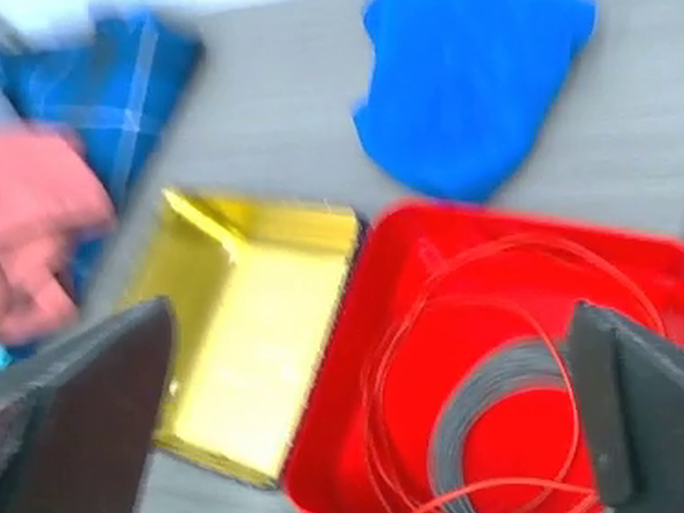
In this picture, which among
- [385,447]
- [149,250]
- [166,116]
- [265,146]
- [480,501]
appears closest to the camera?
[480,501]

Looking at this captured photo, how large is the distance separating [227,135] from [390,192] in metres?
0.169

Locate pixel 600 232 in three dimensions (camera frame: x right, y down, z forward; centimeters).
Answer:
(13.4, -1.2, 36.5)

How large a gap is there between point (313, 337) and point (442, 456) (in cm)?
12.1

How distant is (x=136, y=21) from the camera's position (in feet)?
2.084

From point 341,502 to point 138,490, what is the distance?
1.003 feet

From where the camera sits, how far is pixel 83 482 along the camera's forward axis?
0.111 meters

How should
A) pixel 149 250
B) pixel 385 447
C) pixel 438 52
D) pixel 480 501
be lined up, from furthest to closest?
pixel 149 250 → pixel 438 52 → pixel 385 447 → pixel 480 501

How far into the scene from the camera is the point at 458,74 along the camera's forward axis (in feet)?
1.522

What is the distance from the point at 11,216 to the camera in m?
0.552

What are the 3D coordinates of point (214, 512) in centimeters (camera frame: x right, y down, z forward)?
(-8.0, 16.1, 46.3)

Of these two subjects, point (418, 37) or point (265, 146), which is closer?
point (418, 37)

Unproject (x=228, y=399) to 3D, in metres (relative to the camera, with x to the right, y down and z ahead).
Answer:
(-0.075, 0.095, 0.487)

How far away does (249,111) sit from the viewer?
0.594 meters

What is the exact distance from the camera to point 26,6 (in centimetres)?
75.3

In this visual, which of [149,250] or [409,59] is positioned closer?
[409,59]

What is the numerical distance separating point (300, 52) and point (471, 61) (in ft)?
0.597

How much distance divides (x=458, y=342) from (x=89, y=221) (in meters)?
0.317

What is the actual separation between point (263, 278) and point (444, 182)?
0.148m

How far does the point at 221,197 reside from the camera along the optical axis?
50.1 centimetres

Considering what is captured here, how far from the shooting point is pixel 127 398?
0.421 feet

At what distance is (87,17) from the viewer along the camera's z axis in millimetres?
749

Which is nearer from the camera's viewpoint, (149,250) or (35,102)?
(149,250)
